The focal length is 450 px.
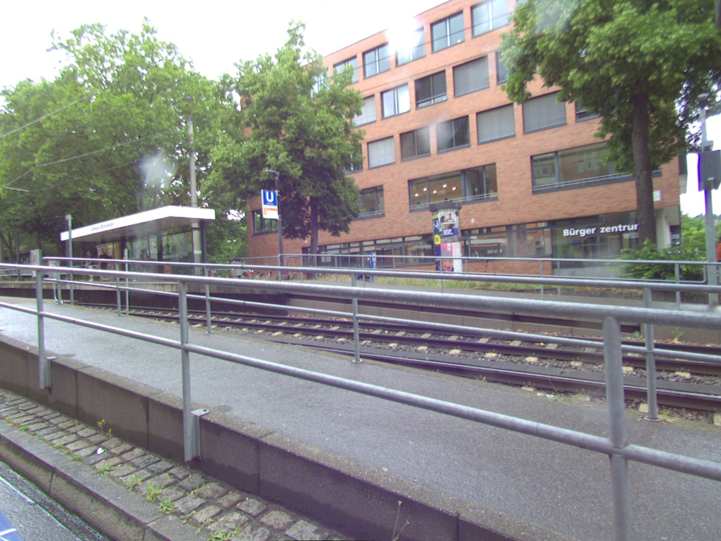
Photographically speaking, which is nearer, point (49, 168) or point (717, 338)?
point (717, 338)

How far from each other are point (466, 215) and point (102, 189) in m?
22.6

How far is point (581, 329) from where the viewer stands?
9784 millimetres

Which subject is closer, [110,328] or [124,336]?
[124,336]

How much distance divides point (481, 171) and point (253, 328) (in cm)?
2303

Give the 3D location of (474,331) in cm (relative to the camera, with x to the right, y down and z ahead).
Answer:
(246, 130, 1001)

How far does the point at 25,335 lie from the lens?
545cm

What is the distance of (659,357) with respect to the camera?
311 inches

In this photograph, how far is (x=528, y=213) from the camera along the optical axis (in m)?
26.9

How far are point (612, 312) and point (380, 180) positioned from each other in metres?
24.3

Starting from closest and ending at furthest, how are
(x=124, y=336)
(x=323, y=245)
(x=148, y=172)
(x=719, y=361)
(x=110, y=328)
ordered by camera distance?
(x=124, y=336)
(x=110, y=328)
(x=719, y=361)
(x=148, y=172)
(x=323, y=245)

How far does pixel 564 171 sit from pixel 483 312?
23.8m

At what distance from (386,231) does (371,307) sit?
19.7 meters

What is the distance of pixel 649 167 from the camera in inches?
596

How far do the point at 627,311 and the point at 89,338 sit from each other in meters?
9.51

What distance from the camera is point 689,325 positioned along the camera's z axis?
28.9 feet

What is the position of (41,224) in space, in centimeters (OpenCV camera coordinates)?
(-2798, -390, 3737)

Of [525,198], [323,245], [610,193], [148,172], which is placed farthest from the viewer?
[323,245]

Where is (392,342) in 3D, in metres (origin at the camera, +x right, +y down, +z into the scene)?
(0.65, 1.43, 9.32)

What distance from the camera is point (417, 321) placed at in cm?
1189

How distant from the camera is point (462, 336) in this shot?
10.1 metres

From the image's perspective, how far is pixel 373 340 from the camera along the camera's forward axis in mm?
9520

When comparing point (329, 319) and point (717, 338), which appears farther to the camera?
point (329, 319)
